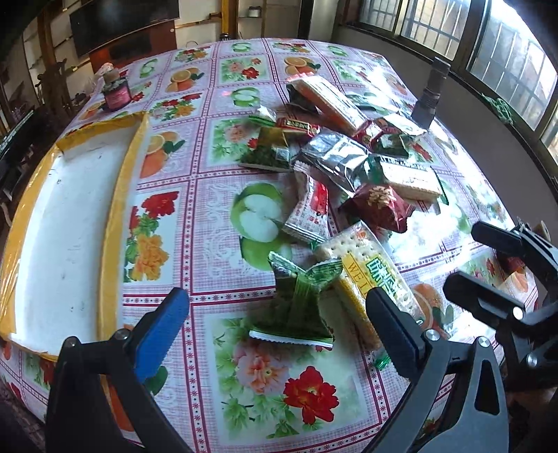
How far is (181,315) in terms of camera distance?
0.10m

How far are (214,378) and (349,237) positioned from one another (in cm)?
14.0

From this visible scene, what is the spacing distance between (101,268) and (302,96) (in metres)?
0.30

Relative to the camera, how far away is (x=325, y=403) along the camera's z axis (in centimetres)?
10.7

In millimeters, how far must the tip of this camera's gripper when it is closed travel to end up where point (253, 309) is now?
29

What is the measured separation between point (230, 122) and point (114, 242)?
20.9 cm

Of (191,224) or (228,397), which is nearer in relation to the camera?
(228,397)

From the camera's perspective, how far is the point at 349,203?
182 millimetres

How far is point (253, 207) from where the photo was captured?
0.618 feet

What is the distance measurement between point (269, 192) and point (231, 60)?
382 millimetres

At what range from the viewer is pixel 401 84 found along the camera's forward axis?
15.63 inches

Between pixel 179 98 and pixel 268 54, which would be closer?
pixel 179 98

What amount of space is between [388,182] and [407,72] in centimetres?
143.7

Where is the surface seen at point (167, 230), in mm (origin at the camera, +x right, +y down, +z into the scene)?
(-96, 1, 170)

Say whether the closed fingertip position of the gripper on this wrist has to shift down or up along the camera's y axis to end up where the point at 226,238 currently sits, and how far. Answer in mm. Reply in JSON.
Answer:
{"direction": "up", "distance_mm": 28}

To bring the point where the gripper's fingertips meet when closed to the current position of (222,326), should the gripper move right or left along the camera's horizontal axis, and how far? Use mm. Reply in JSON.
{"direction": "left", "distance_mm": 37}

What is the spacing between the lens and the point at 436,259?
0.567ft

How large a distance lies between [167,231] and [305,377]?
15.8cm

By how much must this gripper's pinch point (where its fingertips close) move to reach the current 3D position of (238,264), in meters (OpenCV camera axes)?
(-0.029, -0.009, 0.029)

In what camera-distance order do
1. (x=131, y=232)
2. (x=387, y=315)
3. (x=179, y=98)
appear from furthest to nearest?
1. (x=179, y=98)
2. (x=131, y=232)
3. (x=387, y=315)

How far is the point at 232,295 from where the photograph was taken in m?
0.15

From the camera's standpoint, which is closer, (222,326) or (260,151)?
(222,326)

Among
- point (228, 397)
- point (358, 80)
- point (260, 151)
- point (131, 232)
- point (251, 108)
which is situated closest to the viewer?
point (228, 397)

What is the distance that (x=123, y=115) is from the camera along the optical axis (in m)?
0.28

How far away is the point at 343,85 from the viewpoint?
0.35m

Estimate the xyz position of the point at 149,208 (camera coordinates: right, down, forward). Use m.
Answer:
(-0.124, -0.021, 0.181)

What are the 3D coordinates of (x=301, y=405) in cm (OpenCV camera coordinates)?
(1.6, 11.5, 10.6)
